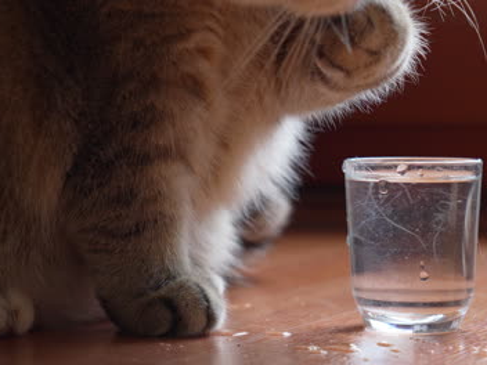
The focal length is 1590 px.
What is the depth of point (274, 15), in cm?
63.8
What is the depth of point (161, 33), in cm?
61.4
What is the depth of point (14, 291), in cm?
62.3
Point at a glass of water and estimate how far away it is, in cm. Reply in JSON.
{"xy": [412, 239], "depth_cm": 59.1}
